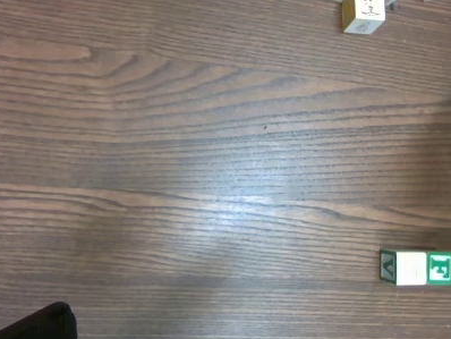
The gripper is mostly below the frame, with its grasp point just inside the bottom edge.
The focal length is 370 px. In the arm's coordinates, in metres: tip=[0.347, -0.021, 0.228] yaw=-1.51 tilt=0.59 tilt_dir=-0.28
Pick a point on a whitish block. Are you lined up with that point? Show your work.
Whitish block: pixel (363, 6)
Where the gripper would land: (201, 255)
Gap right in the image ≈ 0.142 m
Gap up in the image ≈ 0.232 m
Image right, in the arm's axes = (cos(yaw), sin(yaw)) = (cos(-1.51), sin(-1.51)) = (0.061, -0.998)
Image up, in the arm's axes = (-sin(yaw), cos(yaw)) = (0.998, 0.061)
Move = gap right × image right + gap up × image up = 0.142 × (0.061, -0.998) + 0.232 × (0.998, 0.061) = (0.240, -0.128) m
New position = tip + move = (0.347, -0.021) + (0.240, -0.128) = (0.587, -0.149) m
Length of the move = √(0.240² + (-0.128)²) = 0.272 m
Lined up (within 0.02 m)? 0.272 ≥ 0.02, so no
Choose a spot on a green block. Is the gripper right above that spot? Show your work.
Green block: pixel (440, 260)
Where the gripper would land: (201, 255)
Gap right in the image ≈ 0.216 m
Gap up in the image ≈ -0.004 m
Image right, in the arm's axes = (cos(yaw), sin(yaw)) = (cos(-1.51), sin(-1.51)) = (0.061, -0.998)
Image up, in the arm's axes = (-sin(yaw), cos(yaw)) = (0.998, 0.061)
Move = gap right × image right + gap up × image up = 0.216 × (0.061, -0.998) + (-0.004) × (0.998, 0.061) = (0.009, -0.216) m
New position = tip + move = (0.347, -0.021) + (0.009, -0.216) = (0.356, -0.237) m
Length of the move = √(0.009² + (-0.216)²) = 0.216 m
Lined up (within 0.02 m)? 0.216 ≥ 0.02, so no
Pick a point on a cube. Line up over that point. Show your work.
Cube: pixel (402, 264)
Where the gripper would land: (201, 255)
Gap right in the image ≈ 0.178 m
Gap up in the image ≈ -0.008 m
Image right, in the arm's axes = (cos(yaw), sin(yaw)) = (cos(-1.51), sin(-1.51)) = (0.061, -0.998)
Image up, in the arm's axes = (-sin(yaw), cos(yaw)) = (0.998, 0.061)
Move = gap right × image right + gap up × image up = 0.178 × (0.061, -0.998) + (-0.008) × (0.998, 0.061) = (0.003, -0.178) m
New position = tip + move = (0.347, -0.021) + (0.003, -0.178) = (0.350, -0.199) m
Length of the move = √(0.003² + (-0.178)²) = 0.178 m
Lined up before moving (within 0.02 m)? 0.178 ≥ 0.02, so no
